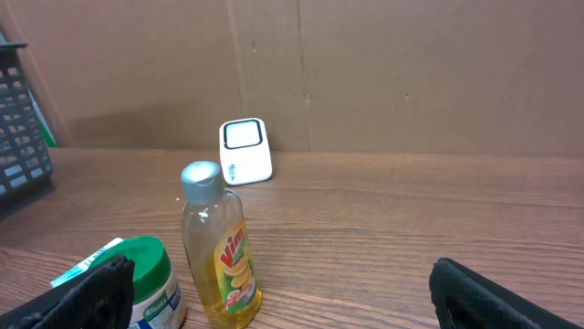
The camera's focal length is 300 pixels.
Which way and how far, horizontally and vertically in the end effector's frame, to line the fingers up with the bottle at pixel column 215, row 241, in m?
Go 0.060 metres left and 0.086 metres down.
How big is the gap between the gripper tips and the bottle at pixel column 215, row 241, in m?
Distance is 0.158 metres.
